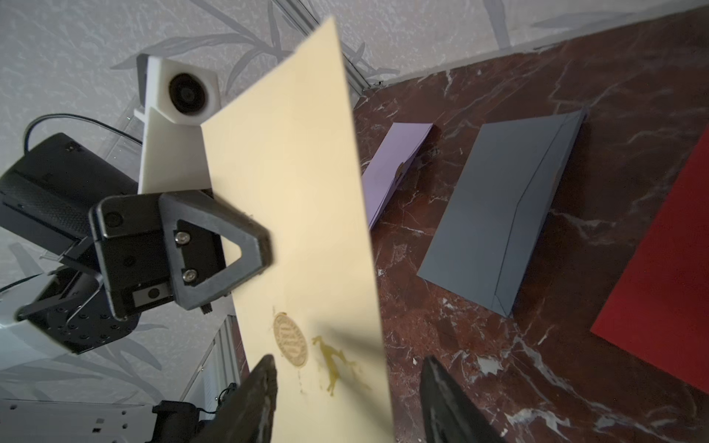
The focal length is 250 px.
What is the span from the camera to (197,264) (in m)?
0.15

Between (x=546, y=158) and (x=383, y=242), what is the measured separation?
0.22 meters

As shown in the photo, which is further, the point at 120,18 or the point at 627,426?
the point at 120,18

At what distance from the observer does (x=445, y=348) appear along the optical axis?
10.53 inches

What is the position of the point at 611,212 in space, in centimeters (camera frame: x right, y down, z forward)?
(23.2, -0.9, 21.7)

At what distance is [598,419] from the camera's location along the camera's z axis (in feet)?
0.58

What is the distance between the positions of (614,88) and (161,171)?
16.25 inches

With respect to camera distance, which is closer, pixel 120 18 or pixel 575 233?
pixel 575 233

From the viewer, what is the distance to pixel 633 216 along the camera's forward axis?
206 mm

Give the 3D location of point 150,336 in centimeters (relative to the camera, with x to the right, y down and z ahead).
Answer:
(-50.0, 26.9, 63.5)

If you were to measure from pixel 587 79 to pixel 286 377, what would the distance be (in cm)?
40.3

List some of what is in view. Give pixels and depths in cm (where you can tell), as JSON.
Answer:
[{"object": "purple envelope", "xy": [394, 161]}, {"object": "grey envelope", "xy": [498, 215], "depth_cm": 28.4}]

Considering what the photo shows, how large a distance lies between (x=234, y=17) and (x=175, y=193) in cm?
59.8

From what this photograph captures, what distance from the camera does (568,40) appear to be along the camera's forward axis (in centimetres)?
31.4

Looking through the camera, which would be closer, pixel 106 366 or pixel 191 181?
pixel 191 181

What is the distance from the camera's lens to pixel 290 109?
8.9 centimetres

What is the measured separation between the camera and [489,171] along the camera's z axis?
316mm

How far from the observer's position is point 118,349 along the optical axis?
608mm
